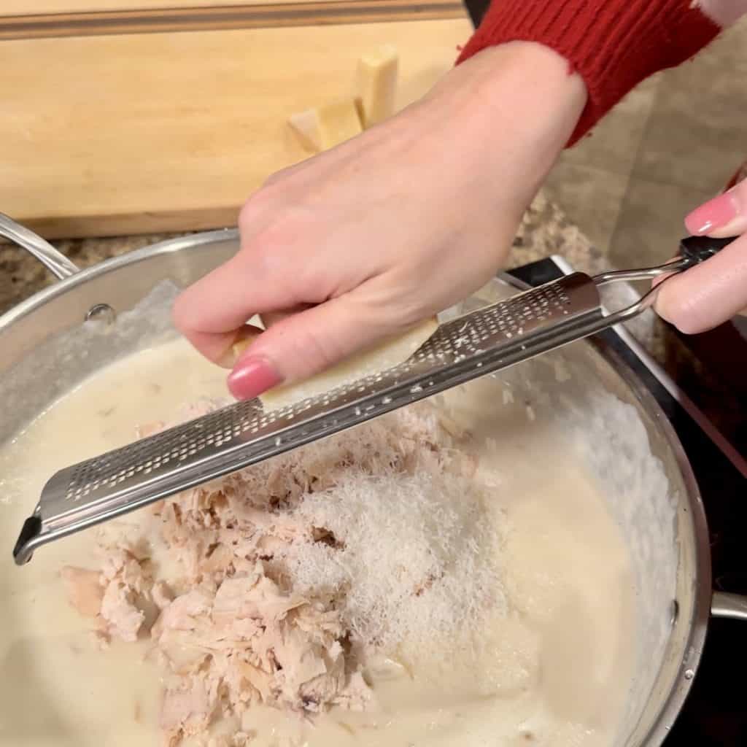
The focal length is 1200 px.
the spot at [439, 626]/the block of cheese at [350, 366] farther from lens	The spot at [439, 626]
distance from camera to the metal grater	437 millimeters
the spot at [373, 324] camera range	401 millimeters
